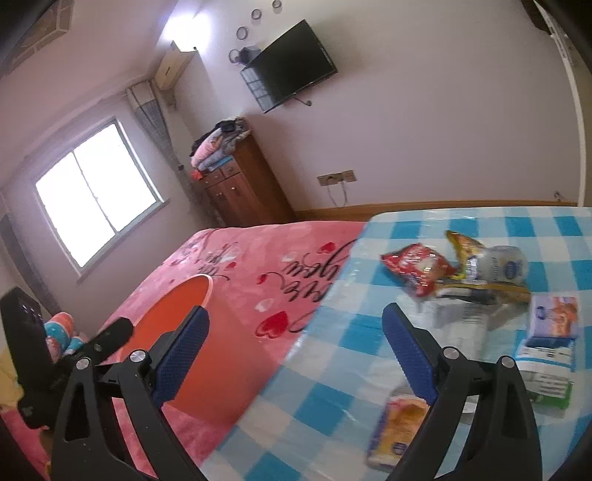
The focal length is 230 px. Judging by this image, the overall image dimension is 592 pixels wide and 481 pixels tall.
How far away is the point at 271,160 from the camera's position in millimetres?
2014

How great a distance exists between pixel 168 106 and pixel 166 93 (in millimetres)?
191

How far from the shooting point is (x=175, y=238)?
2.544m

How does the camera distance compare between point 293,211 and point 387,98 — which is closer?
point 387,98

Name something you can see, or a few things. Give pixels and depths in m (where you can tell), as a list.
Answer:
- bucket (178, 307): 0.366 m
- yellow wrapper (464, 244): 0.250 m
- red snack bag (416, 266): 0.289 m
- cloth (326, 403): 0.219 m
- clear plastic cup (505, 265)
- blurred orange packet (400, 429)

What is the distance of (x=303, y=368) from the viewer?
275mm

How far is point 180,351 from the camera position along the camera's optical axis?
3.11 inches

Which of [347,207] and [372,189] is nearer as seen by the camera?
[372,189]

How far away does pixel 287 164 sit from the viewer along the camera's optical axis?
1.943m

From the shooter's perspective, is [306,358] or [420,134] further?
[420,134]

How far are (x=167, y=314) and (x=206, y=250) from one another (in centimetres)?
91.0

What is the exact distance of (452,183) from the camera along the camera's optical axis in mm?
1150

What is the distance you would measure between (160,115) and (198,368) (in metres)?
3.021

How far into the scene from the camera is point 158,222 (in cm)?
237.5

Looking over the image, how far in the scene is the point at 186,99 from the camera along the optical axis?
6.870ft

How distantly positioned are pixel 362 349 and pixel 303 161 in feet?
5.772

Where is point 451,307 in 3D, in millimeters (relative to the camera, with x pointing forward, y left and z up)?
(215, -179, -73)

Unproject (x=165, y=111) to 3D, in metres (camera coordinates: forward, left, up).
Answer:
(2.187, 1.704, 1.715)
